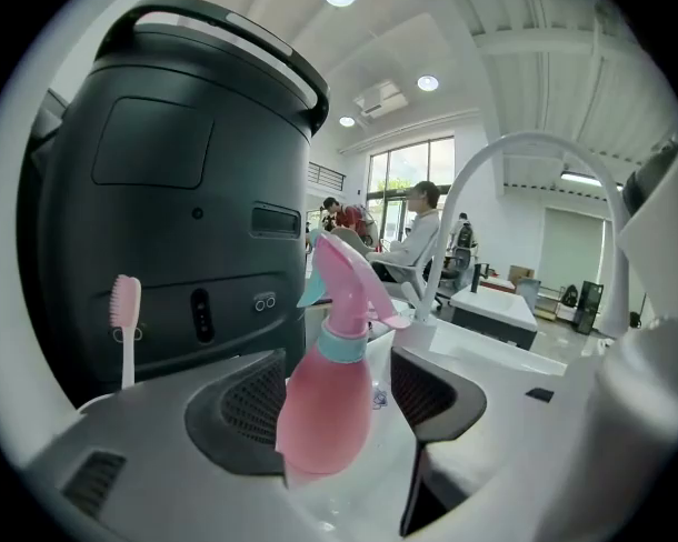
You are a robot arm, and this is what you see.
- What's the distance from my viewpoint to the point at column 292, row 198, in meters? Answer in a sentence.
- In camera coordinates, the point at column 292, row 198 has a depth of 0.34 m.
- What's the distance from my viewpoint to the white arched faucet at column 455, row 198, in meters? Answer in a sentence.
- In camera coordinates, the white arched faucet at column 455, row 198 has a depth of 0.19 m.
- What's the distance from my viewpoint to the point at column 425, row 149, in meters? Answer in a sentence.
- In camera coordinates, the point at column 425, row 149 has a depth of 4.60 m.
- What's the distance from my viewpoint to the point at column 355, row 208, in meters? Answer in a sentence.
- In camera coordinates, the point at column 355, row 208 has a depth of 2.36 m.
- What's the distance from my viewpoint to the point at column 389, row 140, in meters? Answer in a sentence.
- In camera coordinates, the point at column 389, row 140 has a depth of 5.20 m.
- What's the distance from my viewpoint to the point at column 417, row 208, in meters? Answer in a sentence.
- In camera coordinates, the point at column 417, row 208 has a depth of 1.12 m.
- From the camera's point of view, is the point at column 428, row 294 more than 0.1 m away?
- Yes
